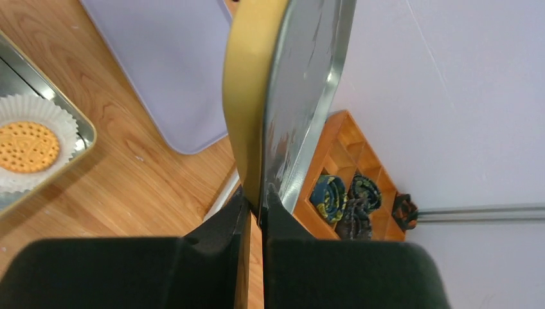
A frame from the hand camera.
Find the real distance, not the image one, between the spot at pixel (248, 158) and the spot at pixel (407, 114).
about 0.556 m
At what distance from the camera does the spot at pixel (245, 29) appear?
about 0.069 m
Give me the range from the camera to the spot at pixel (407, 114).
about 0.559 m
